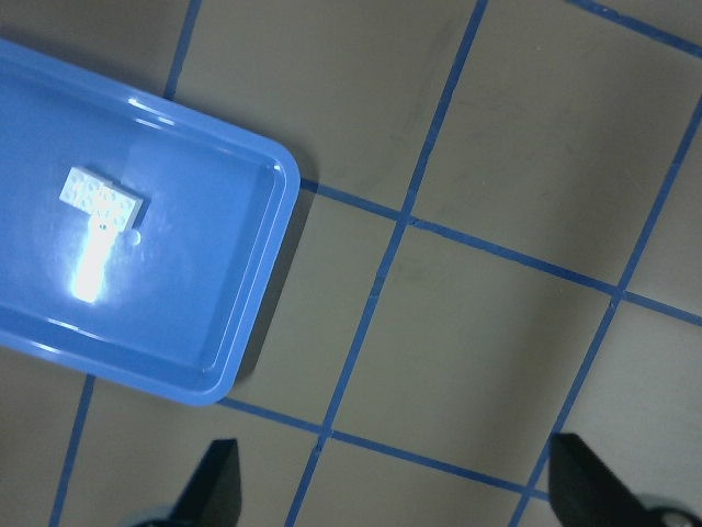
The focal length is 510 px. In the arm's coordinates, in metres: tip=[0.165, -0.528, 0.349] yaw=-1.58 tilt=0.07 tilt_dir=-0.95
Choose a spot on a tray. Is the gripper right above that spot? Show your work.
Tray: at (147, 306)
Spot straight below the gripper: (347, 296)
Error right in the image ≈ -0.198 m
Error up in the image ≈ -0.003 m
Image right, in the arm's axes = (cos(yaw), sin(yaw)) = (cos(-1.58), sin(-1.58)) = (-0.009, -1.000)
Image up, in the arm's axes = (-sin(yaw), cos(yaw)) = (1.000, -0.009)
Move = error right * image right + error up * image up = -0.198 * (-0.009, -1.000) + (-0.003) * (1.000, -0.009) = (-0.001, 0.198) m
New position = tip + move = (0.165, -0.528) + (-0.001, 0.198) = (0.164, -0.330) m
Length of the move = sqrt((-0.001)^2 + 0.198^2) = 0.198 m
Lined up (within 0.02 m)? 0.198 >= 0.02, so no
